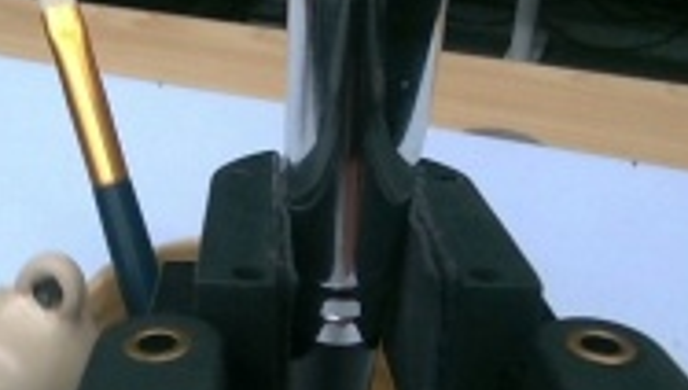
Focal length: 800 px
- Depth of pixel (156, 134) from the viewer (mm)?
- roughly 327 mm
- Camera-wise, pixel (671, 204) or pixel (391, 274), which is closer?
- pixel (391, 274)
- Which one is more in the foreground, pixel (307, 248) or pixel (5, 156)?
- pixel (307, 248)
